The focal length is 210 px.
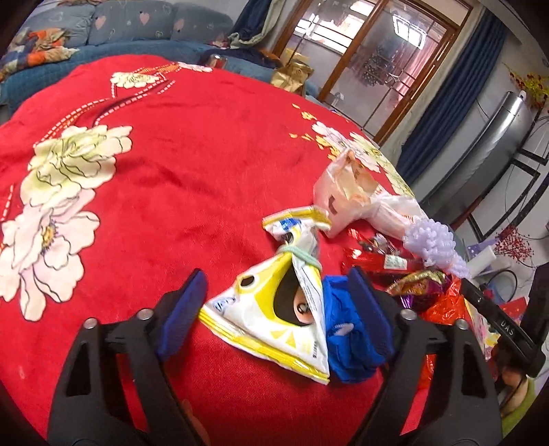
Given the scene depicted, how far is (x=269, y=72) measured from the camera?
1.39m

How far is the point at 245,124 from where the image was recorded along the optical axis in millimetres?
254

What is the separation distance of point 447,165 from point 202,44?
280.3cm

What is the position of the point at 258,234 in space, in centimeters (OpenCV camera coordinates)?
(-1.1, 1.2, 15.1)

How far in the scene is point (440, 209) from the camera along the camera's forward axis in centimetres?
140.4

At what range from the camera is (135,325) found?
60 millimetres

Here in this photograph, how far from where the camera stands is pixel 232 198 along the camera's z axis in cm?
16.5

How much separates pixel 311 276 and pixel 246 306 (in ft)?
0.14

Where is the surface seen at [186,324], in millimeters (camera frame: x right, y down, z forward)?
(-40, 48, 81)

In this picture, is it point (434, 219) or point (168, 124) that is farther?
point (434, 219)

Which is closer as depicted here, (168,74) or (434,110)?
(168,74)

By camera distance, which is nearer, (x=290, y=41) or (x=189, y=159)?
(x=189, y=159)

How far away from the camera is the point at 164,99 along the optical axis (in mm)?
230

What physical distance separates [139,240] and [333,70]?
2.50m

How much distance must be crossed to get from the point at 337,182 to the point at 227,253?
0.11 metres

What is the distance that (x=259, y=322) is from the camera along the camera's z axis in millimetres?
95

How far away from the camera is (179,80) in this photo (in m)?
0.31

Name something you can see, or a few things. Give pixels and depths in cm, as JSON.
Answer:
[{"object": "red flowered tablecloth", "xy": [171, 164], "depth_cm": 16.2}, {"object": "yellow-and-white snack bag", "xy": [274, 308], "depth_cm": 10.2}, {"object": "blue crumpled wad", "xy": [347, 343], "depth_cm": 10.3}]
